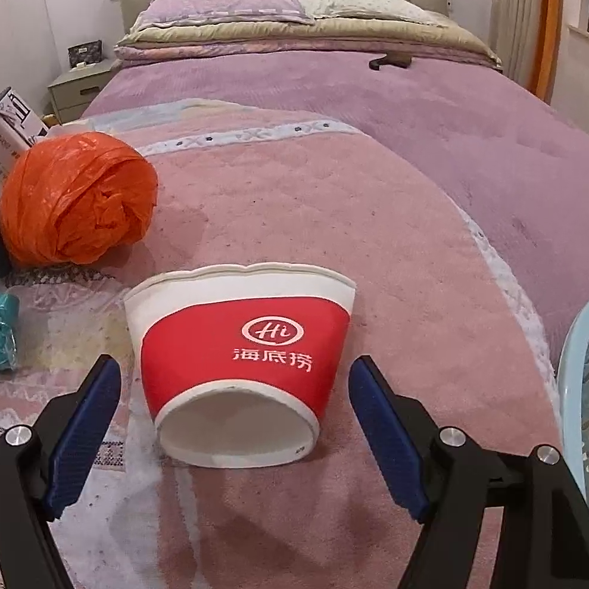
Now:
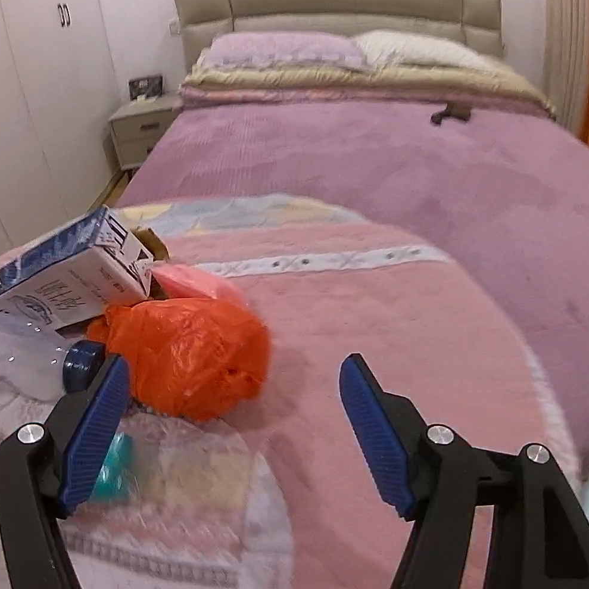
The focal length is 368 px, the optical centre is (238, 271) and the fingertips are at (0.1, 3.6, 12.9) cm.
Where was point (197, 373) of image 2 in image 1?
[67, 191]
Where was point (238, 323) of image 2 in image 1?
[114, 147]
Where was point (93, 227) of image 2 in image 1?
out of view
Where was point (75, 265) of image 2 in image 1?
out of view
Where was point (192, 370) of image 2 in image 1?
[62, 190]
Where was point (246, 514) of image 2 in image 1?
[133, 372]
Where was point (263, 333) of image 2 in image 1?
[145, 166]
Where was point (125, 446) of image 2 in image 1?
[10, 307]
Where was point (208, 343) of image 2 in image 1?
[79, 161]
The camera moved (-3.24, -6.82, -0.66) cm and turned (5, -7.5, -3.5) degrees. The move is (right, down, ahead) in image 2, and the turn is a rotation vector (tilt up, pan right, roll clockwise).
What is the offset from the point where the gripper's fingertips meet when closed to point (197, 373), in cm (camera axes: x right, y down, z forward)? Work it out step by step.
Match in image 1: (67, 191)
Lens distortion: significant, but it mostly cancels in the depth
With the camera's turn undone = (67, 191) rotated by (-5, 7.5, 3.5) degrees = (128, 219)
Parallax in y = 219 - 373 = -154 px
Pixels from centre = 219 - 271 = -52 px
Depth = (focal length × move down - pixels from centre × move ahead) / parallax = (368 × (-6.82) - (-52) × (-0.66)) / (-154) = (-2509.76 - 34.32) / (-154) = -2544.08 / (-154) = 16.5 cm
Right of the camera = (x - centre x) × depth / focal length = (197 - 238) × 16.5 / 368 = -1.8 cm
Down from the camera = (y - centre y) × depth / focal length = (373 - 271) × 16.5 / 368 = 4.6 cm
From the fingertips = (right, down, depth) - fingertips = (-1.8, 4.6, 16.5) - (0.1, 3.6, 12.9) = (-1.9, 1.0, 3.6) cm
Between the fingers? no
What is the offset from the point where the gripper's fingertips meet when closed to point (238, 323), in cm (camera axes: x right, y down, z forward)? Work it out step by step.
Match in image 1: (114, 147)
Lens distortion: significant, but it mostly cancels in the depth
With the camera's turn undone = (114, 147) rotated by (-5, 7.5, 3.5) degrees = (174, 180)
Parallax in y = 180 - 323 = -143 px
Pixels from centre = 180 - 271 = -91 px
Depth = (focal length × move down - pixels from centre × move ahead) / parallax = (368 × (-6.82) - (-91) × (-0.66)) / (-143) = (-2509.76 - 60.06) / (-143) = -2569.82 / (-143) = 18.0 cm
Right of the camera = (x - centre x) × depth / focal length = (238 - 238) × 18.0 / 368 = 0.0 cm
Down from the camera = (y - centre y) × depth / focal length = (323 - 271) × 18.0 / 368 = 2.5 cm
From the fingertips = (right, down, depth) - fingertips = (0.0, 2.5, 18.0) - (0.1, 3.6, 12.9) = (-0.1, -1.1, 5.1) cm
Between the fingers? no
